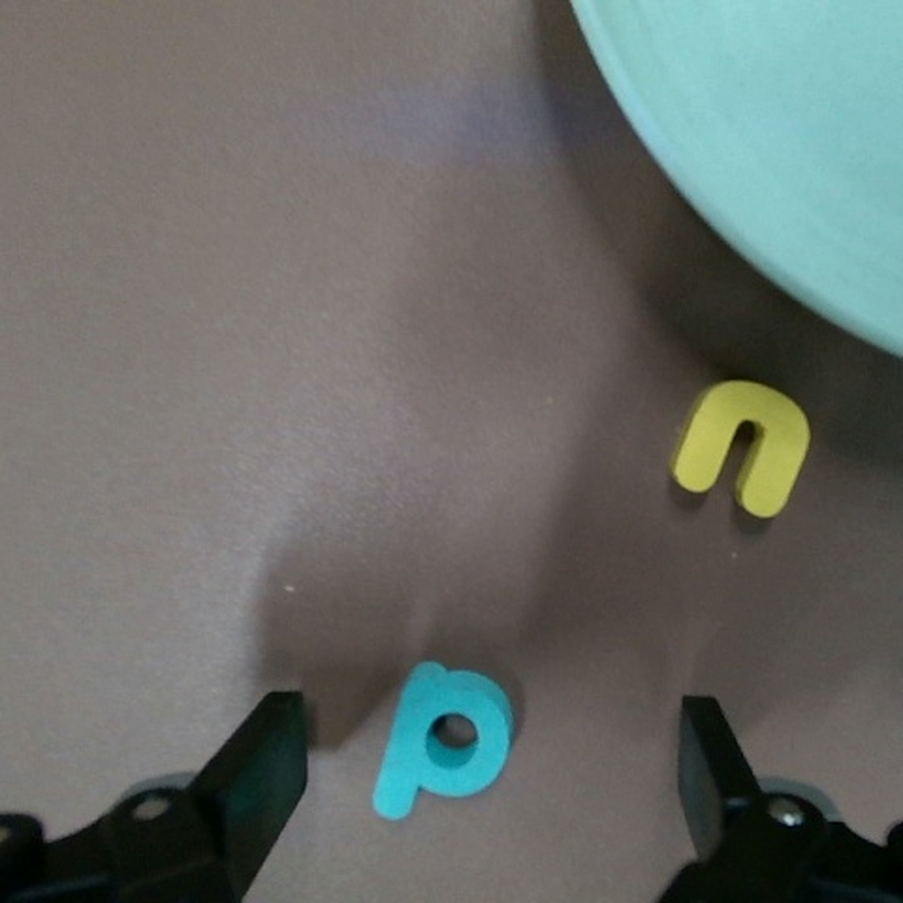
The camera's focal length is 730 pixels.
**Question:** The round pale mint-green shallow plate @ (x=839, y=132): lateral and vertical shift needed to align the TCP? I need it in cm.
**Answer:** right by 6.7, up by 12.3

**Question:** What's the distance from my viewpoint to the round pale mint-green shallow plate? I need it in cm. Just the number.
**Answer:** 13.8

